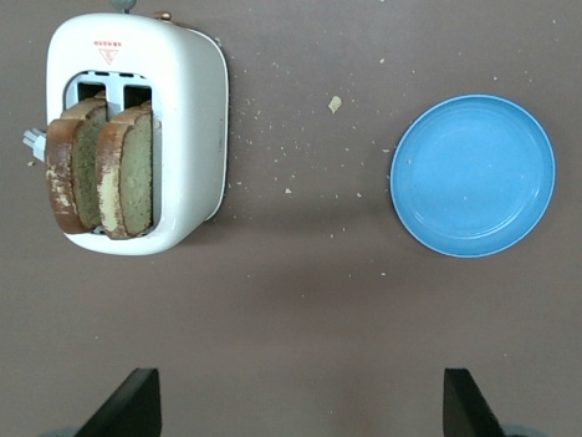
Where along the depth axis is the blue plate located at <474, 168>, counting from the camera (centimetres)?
The depth is 59.4 cm.

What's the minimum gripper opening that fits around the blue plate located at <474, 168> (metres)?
Maybe 0.196 m.

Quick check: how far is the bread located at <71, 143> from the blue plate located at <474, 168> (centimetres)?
Close to 43.8 cm.

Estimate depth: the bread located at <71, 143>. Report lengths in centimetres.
Depth: 36.7 cm.

